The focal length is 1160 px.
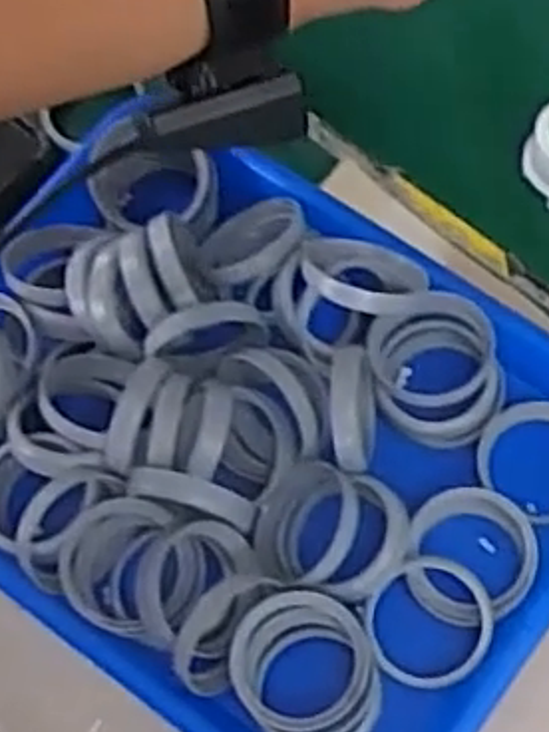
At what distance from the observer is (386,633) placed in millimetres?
520

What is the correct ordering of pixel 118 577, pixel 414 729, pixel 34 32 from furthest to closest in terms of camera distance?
pixel 118 577
pixel 414 729
pixel 34 32

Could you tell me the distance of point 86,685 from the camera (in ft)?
1.783

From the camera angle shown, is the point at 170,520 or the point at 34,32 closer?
the point at 34,32

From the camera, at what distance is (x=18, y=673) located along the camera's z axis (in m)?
0.548

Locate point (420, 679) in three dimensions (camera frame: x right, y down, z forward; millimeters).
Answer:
(66, 142, 513)

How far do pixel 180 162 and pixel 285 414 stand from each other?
0.579ft

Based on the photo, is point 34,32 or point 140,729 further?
point 140,729

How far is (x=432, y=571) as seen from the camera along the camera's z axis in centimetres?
52.5

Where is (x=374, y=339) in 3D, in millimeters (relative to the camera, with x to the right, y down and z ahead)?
(48, -13, 562)

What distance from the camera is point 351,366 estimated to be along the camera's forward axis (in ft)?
1.785

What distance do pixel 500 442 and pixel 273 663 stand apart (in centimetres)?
15.1

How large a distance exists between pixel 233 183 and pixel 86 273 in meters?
0.095

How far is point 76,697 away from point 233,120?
272 millimetres

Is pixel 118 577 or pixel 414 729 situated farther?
pixel 118 577

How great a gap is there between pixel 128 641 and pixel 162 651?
1.6 cm

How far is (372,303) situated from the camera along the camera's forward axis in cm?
53.3

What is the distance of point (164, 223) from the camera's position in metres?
0.583

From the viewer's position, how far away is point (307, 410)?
1.816 feet

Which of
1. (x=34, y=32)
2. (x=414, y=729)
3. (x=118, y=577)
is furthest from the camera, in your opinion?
(x=118, y=577)

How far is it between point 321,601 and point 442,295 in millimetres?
162

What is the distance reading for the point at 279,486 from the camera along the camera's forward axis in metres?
0.554

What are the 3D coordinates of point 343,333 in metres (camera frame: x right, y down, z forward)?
(0.034, -0.016, 0.576)
